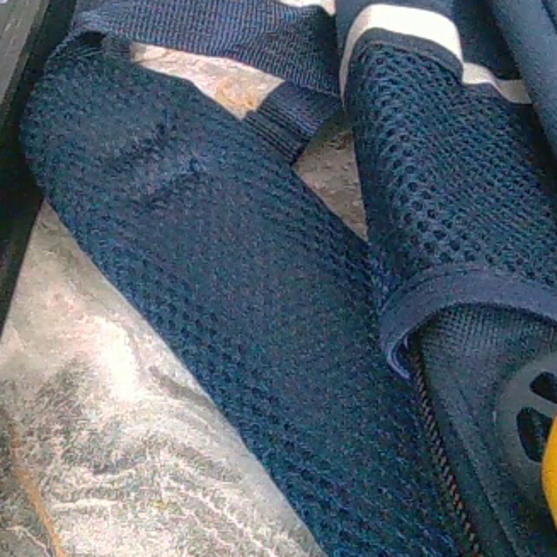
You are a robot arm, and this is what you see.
### Teleop question: on the wrist feed, do I drive up or down to aim at the bag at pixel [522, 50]? Reply in plain English.
The gripper, to aim squarely at the bag, must move in the image up.

### How far forward until the jaws are level with the bag? Report lengths in centimetres. Reply in plain English.
In the gripper's forward direction, the gap from the tips to the bag measures 9.6 cm.

### How should I move, left or right, to get my gripper in line with the bag? Reply in plain English.
To line up with the bag, the gripper must shift right.

